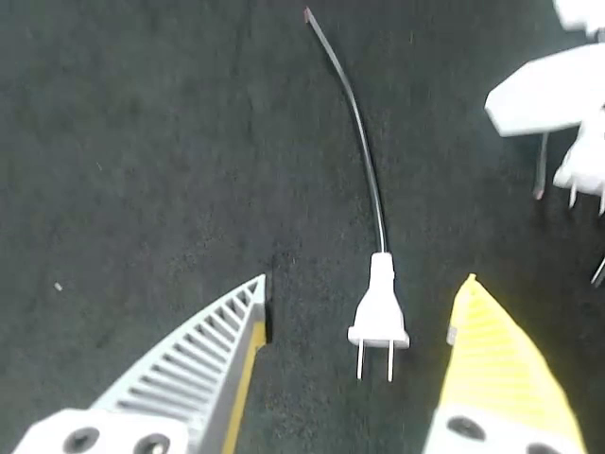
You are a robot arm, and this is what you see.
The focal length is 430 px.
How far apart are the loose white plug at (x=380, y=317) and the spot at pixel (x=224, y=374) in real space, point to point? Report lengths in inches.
Roughly 4.1 in
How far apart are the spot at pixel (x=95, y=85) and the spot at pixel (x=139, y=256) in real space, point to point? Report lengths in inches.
Roughly 4.1 in
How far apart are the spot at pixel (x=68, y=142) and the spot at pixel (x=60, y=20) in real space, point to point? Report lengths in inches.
Roughly 3.3 in
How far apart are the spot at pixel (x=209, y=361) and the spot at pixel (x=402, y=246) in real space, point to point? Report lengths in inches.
Roughly 5.1 in
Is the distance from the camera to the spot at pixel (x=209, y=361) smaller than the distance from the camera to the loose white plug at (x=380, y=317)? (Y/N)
Y
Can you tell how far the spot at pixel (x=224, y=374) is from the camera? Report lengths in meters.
Roughly 0.092 m
